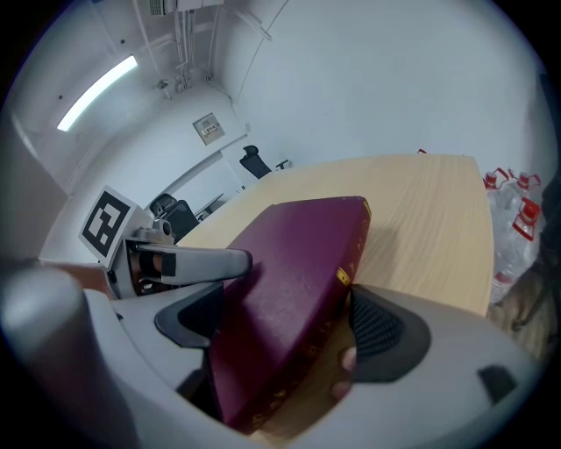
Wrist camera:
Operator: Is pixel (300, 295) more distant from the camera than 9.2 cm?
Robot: No
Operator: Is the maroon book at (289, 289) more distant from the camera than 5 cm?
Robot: Yes
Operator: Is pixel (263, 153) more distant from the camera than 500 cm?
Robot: No
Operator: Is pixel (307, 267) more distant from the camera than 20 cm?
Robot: No
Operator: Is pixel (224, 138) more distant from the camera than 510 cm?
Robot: No
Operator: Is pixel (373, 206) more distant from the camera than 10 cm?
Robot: Yes
